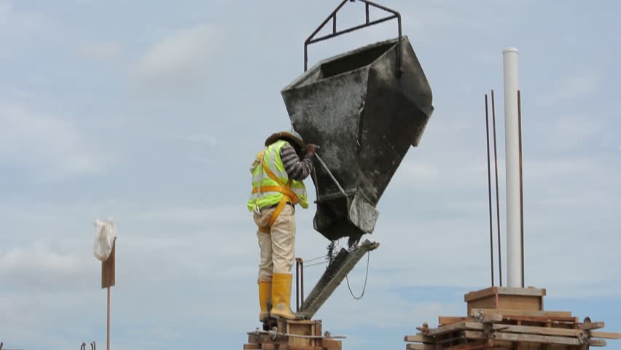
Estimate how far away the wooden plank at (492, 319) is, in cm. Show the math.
Opposite edges: (482, 319), (502, 318)
True size ≈ 22.9 cm
Apparent size = √((502 - 482)² + (319 - 318)²) = 20 px
Focal length ≈ 1060 px
Depth = focal length · true size / apparent size = 1060 · 22.9 / 20 = 1213.7 cm
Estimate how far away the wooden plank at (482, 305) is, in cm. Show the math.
Opposite edges: (466, 307), (498, 301)
True size ≈ 40.3 cm
Apparent size = √((498 - 466)² + (307 - 301)²) = 33 px
Depth = focal length · true size / apparent size = 1060 · 40.3 / 33 = 1294.5 cm
